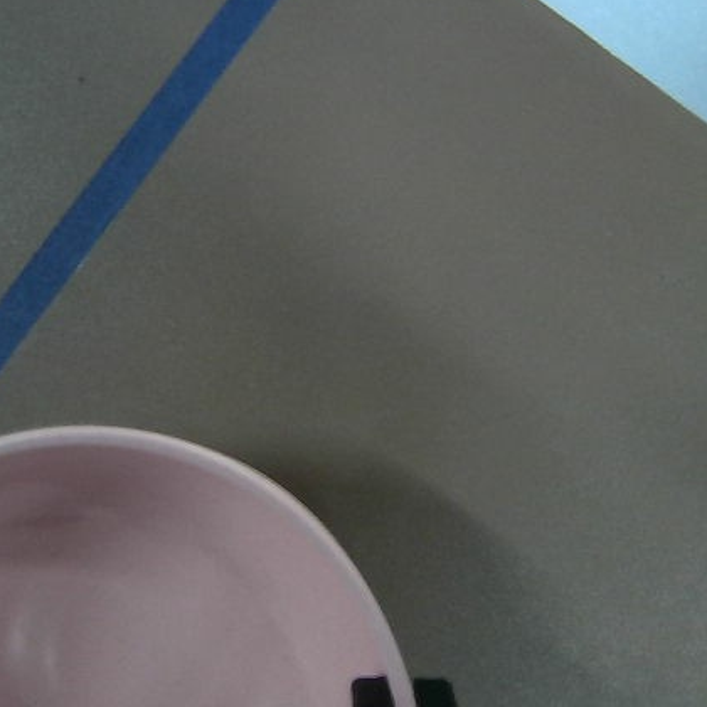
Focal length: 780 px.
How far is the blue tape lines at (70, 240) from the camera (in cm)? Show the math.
True size ≈ 1.0 cm
Opposite edges: (54, 228), (88, 253)
Size in the image = sqrt((88 - 54)^2 + (253 - 228)^2) = 42 px
Depth = focal length * true size / size in the image = 780 * 1.0 / 42 = 18.6 cm
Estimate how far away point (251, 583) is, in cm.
18.6
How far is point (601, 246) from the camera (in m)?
0.191
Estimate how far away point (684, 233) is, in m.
0.191
